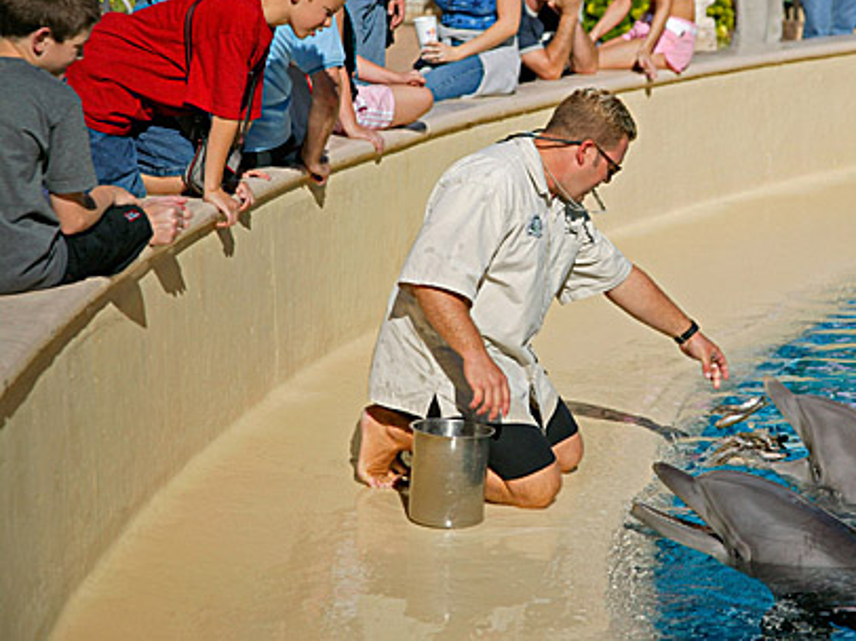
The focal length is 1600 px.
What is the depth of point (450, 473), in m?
5.086
